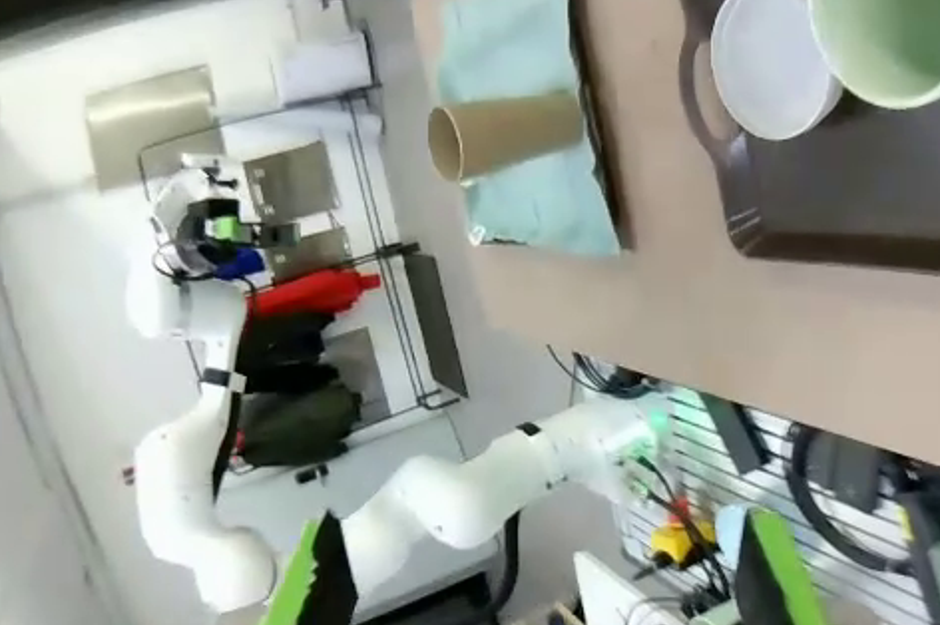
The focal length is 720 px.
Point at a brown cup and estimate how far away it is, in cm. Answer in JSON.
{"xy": [480, 138], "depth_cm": 70.7}
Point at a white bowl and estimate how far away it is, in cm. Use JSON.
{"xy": [777, 88], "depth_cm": 48.7}
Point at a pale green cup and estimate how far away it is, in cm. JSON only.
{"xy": [929, 14], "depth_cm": 31.1}
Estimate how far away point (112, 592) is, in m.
3.929
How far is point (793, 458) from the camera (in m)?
0.832
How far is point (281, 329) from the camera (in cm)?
420.6
